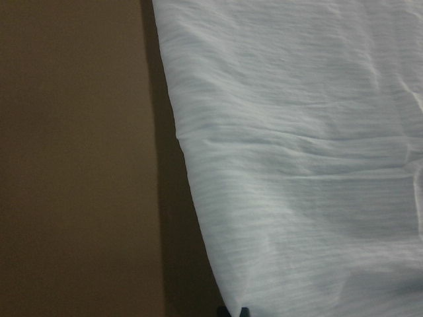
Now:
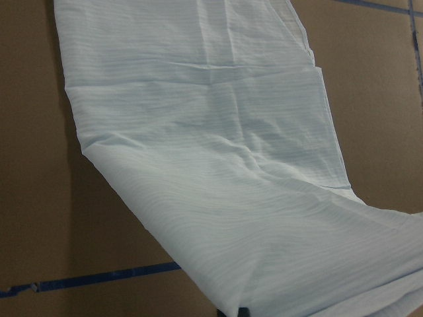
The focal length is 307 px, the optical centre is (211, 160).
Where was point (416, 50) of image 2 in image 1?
out of view
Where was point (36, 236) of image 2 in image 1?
out of view
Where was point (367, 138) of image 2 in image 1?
out of view
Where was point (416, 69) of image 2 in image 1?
out of view
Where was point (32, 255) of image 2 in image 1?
out of view
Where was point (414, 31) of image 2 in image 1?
out of view
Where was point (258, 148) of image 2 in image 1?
out of view
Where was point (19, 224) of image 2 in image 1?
out of view
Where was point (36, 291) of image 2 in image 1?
out of view
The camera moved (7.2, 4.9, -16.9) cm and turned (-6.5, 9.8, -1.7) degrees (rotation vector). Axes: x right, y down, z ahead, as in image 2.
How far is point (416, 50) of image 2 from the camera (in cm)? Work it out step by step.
In image 1: out of view, so can't triangulate
Depth ≈ 57.5 cm
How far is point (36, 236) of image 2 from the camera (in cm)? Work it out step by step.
In image 1: out of view, so can't triangulate
Depth ≈ 32.6 cm
